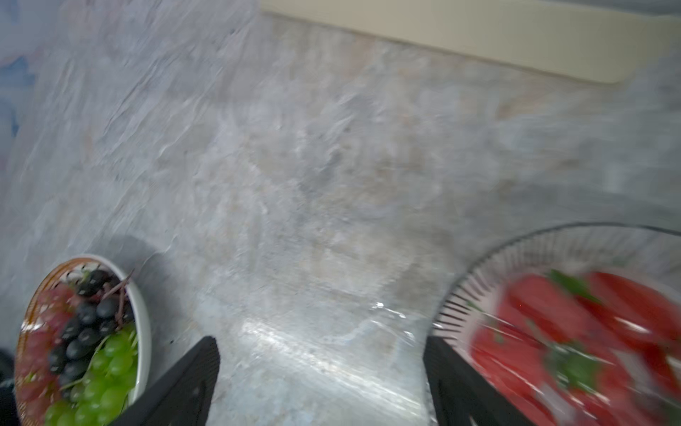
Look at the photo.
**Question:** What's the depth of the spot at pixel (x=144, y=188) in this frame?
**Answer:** 317 millimeters

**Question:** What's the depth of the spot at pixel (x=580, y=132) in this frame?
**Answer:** 199 millimeters

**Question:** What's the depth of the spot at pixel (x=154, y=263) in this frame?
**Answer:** 295 millimeters

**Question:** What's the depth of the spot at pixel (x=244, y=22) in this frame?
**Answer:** 311 millimeters

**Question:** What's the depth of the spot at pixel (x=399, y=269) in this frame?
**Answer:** 221 millimeters

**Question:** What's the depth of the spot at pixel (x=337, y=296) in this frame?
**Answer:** 232 millimeters

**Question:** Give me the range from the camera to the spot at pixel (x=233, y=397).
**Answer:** 243 millimeters

